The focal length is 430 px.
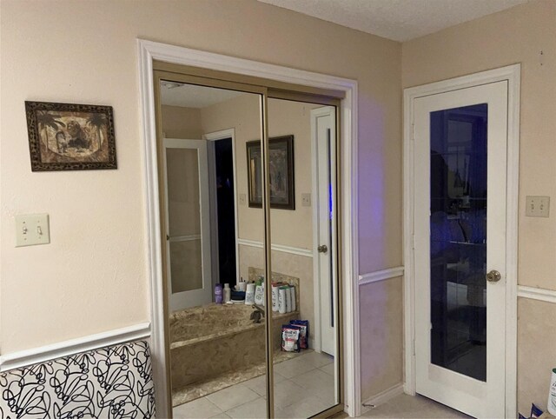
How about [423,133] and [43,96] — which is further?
[423,133]

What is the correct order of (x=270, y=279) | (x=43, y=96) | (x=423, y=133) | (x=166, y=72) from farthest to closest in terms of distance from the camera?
(x=423, y=133) > (x=270, y=279) > (x=166, y=72) > (x=43, y=96)

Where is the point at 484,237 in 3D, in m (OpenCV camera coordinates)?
(1.22, 0.17, 2.57)

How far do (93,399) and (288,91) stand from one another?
68.9 inches

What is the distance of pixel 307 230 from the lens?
261 cm

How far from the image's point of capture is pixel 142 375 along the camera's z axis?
69.4 inches

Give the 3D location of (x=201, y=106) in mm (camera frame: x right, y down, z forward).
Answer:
(-370, -502, 2109)

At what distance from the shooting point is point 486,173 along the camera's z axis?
2.53 m

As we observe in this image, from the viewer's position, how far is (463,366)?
2.74 m

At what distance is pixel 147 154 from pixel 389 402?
228 cm

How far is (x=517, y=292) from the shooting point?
2420mm

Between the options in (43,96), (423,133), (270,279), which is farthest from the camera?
(423,133)

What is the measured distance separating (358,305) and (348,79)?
1401 millimetres

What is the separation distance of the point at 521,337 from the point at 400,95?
1.66m

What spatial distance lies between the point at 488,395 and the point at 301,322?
1.20m

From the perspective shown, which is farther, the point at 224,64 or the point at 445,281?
the point at 445,281

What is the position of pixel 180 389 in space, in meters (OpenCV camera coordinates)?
(-0.48, 0.88, 2.11)

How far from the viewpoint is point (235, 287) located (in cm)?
235

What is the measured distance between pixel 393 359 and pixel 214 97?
2.12m

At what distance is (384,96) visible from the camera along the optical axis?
2.83m

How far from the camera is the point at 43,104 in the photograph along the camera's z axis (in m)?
1.62

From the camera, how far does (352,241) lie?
2.69 metres
